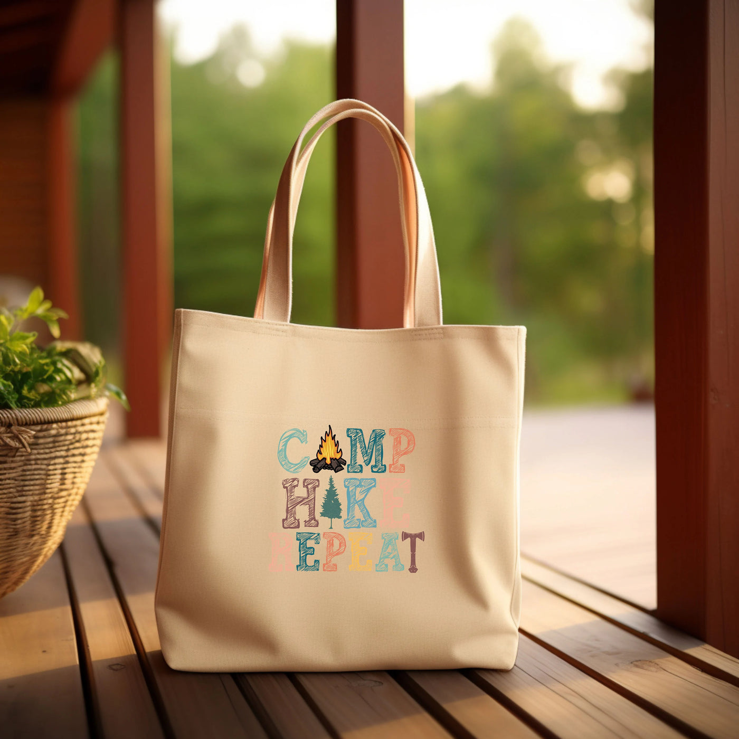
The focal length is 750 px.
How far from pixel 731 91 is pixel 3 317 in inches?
43.5

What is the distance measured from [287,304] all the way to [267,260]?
0.07 meters

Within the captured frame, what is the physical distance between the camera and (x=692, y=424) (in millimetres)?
1105

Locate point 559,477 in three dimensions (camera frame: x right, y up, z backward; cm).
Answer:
(64, -37, -255)

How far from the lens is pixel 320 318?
43.5 ft

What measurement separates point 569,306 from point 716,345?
1261 centimetres

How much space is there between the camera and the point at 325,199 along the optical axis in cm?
1318

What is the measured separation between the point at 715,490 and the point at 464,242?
12.6 meters

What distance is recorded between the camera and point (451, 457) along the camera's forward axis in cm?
100

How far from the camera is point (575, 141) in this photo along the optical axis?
42.5ft

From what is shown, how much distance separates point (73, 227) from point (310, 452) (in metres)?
5.38

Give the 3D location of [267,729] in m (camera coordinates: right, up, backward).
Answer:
(-0.12, -0.41, -0.86)

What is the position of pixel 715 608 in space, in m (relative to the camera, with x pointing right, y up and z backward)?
(0.51, -0.35, -1.11)

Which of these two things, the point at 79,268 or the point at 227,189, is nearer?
the point at 79,268

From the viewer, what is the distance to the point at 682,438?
113cm

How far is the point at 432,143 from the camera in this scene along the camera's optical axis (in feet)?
43.0

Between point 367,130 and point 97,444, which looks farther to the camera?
point 367,130

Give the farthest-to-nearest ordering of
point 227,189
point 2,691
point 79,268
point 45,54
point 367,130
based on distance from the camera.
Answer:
point 227,189 > point 79,268 > point 45,54 > point 367,130 > point 2,691

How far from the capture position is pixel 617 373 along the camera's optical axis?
12711mm

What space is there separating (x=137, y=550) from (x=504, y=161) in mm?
12614

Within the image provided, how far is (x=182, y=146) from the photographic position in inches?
458

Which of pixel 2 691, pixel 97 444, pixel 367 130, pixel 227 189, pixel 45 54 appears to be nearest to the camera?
pixel 2 691

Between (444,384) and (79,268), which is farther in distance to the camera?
(79,268)
